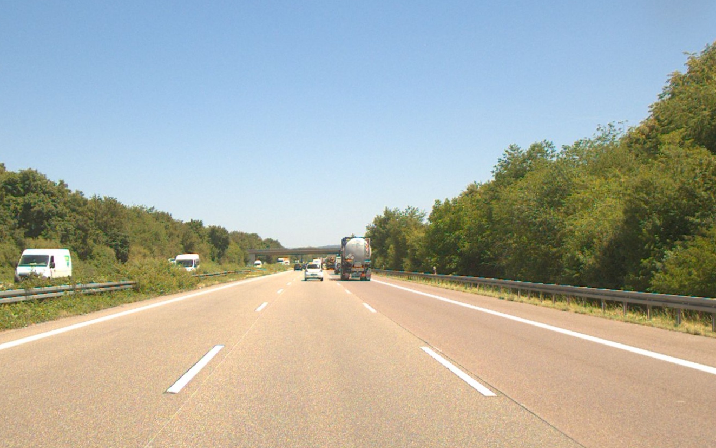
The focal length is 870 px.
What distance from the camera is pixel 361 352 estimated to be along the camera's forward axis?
1502 cm

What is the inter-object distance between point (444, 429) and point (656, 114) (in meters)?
47.7

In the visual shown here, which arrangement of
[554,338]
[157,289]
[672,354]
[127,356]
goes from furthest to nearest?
[157,289]
[554,338]
[672,354]
[127,356]

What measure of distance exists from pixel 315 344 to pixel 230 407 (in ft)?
24.1

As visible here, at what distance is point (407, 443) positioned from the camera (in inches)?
293

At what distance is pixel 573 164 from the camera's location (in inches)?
2348

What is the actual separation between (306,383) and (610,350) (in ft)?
23.6

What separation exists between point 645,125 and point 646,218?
2342cm

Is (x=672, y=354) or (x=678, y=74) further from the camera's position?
(x=678, y=74)

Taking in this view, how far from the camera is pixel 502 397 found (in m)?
10.2

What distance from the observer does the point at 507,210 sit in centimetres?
6326

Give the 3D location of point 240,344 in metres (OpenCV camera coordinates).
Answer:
(-2.23, 2.16, 16.35)

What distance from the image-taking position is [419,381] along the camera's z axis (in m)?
11.4

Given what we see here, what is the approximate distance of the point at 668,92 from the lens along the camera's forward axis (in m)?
53.9

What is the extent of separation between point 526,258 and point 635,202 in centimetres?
2318

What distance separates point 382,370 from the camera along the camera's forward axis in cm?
1254

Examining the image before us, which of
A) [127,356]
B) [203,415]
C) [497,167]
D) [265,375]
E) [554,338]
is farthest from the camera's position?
[497,167]

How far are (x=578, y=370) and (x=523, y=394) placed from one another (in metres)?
2.73

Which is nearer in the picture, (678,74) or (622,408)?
(622,408)

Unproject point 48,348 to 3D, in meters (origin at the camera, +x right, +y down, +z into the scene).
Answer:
(-5.56, 2.12, 15.43)

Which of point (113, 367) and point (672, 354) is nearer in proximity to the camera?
point (113, 367)

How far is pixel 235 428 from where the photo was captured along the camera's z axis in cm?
802

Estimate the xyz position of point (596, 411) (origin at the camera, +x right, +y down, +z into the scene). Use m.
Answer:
(2.50, 1.88, 9.24)
